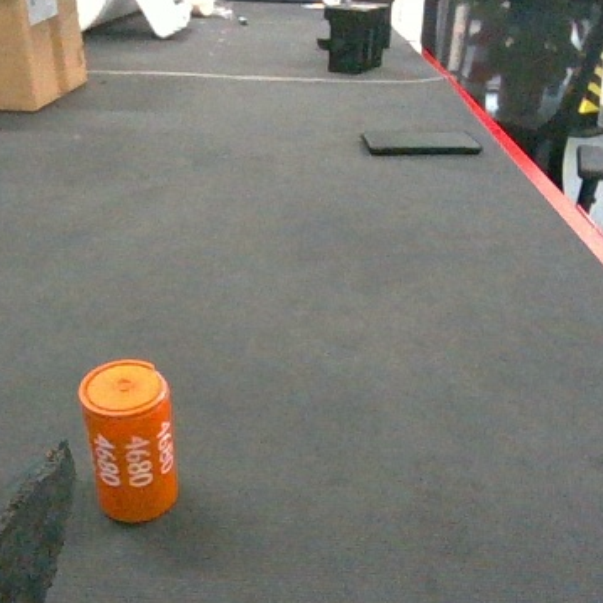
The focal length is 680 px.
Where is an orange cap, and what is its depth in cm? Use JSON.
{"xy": [126, 440], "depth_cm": 34.1}
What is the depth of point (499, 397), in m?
0.488
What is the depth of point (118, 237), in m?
0.714
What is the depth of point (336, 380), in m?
0.498
